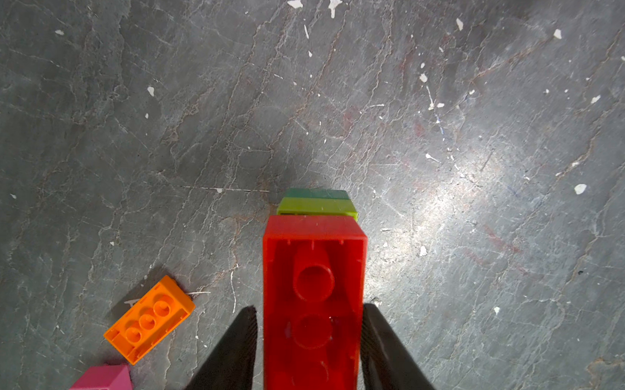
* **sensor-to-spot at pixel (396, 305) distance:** 0.20 metres.
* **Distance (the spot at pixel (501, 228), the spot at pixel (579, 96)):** 0.09 metres.
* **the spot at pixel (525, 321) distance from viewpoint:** 0.20 metres.
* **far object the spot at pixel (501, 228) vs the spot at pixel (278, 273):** The spot at pixel (501, 228).
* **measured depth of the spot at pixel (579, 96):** 0.16 metres.
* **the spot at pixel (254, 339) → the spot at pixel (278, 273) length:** 0.03 metres.
